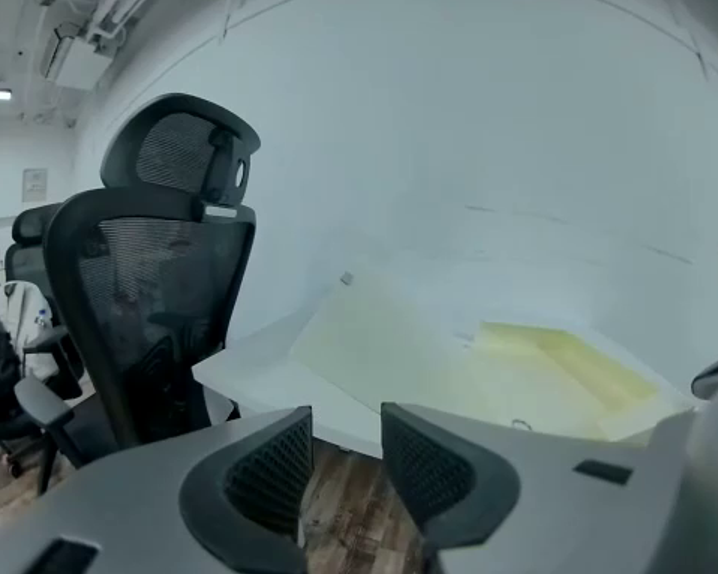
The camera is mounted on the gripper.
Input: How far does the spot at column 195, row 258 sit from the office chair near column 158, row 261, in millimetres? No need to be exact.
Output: Somewhere around 102 millimetres.
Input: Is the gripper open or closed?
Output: Open
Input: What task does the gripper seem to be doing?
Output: Possibly handling the pale yellow box or sheet on the desk
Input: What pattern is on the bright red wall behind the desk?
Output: The wall behind the desk is not red; it is plain white or pale.
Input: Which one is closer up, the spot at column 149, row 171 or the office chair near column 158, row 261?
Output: Closer: the spot at column 149, row 171
